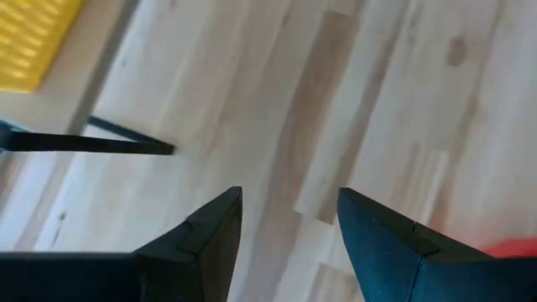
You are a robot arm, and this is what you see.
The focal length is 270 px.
Prompt: As viewed from the wrist camera, by how much is the yellow basket at <36, 20> above or below the gripper's line?
A: 7.5cm up B: 7.5cm down
Response: A

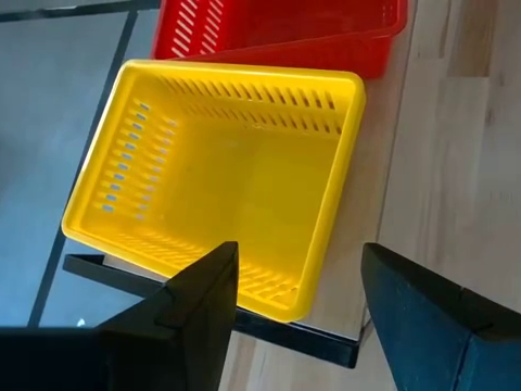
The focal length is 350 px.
Prompt: As viewed from the wrist camera, by how much is the red basket at <353, 39> above or below the gripper's line?
A: 7.4cm down B: 7.4cm up
Response: B

